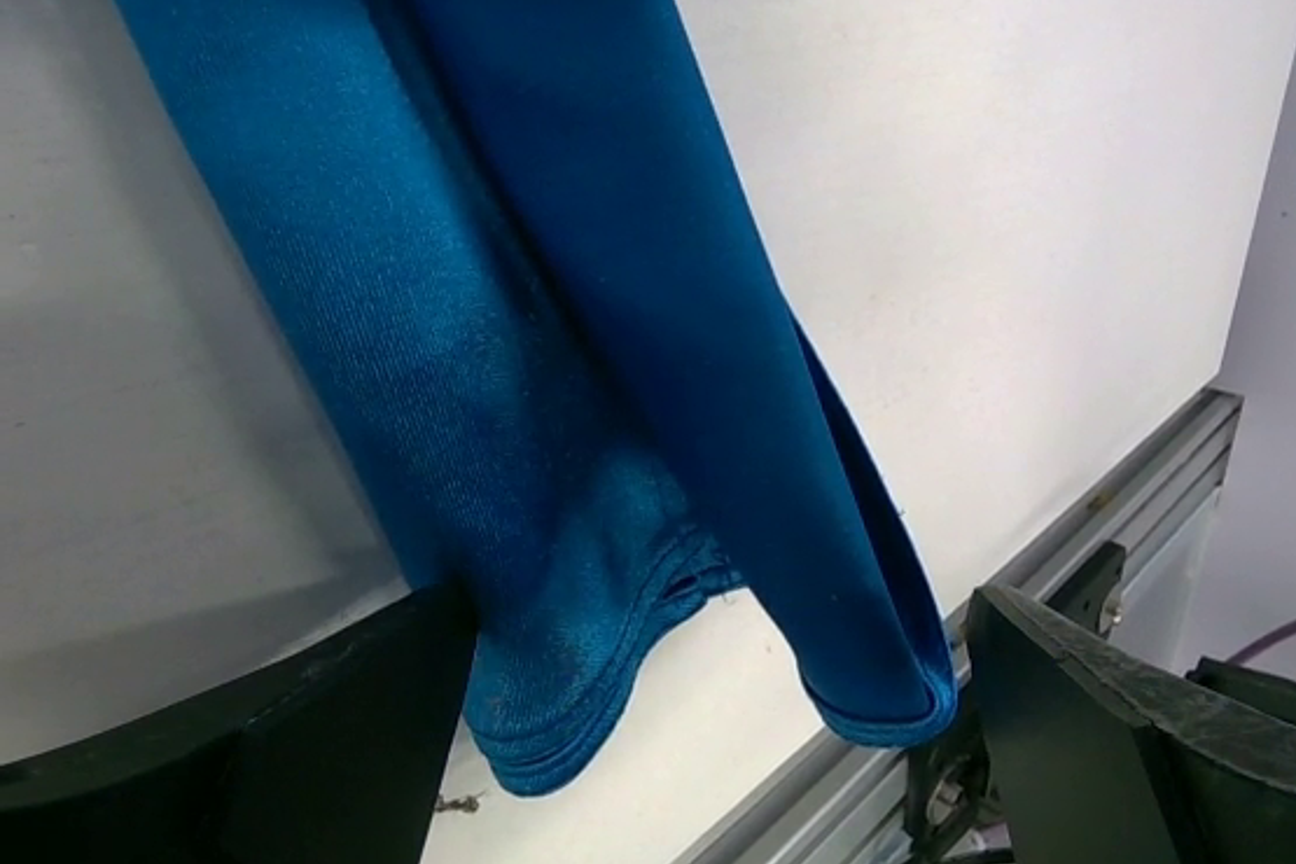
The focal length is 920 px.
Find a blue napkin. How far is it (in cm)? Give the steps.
Position in the image: (454, 141)
Opposite edges: (328, 412), (752, 228)
Apparent size = √((752 - 328)² + (412 - 228)²) = 462 px
Actual size ≈ 6.7 cm
Depth = focal length × actual size / apparent size = 920 × 6.7 / 462 = 13.3 cm
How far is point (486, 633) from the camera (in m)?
0.153
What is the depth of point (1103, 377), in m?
0.410
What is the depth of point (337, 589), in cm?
15.3
